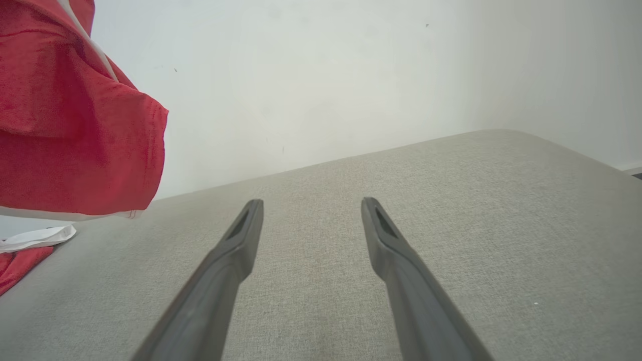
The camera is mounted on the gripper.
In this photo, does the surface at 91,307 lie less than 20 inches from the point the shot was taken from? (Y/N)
Y
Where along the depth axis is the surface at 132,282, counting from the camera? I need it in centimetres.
29.3 centimetres
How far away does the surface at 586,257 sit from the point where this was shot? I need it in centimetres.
20.1 centimetres
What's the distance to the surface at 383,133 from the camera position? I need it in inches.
25.4 inches
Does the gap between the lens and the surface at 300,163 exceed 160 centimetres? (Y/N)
N
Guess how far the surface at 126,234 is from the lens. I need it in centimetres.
40.3 centimetres
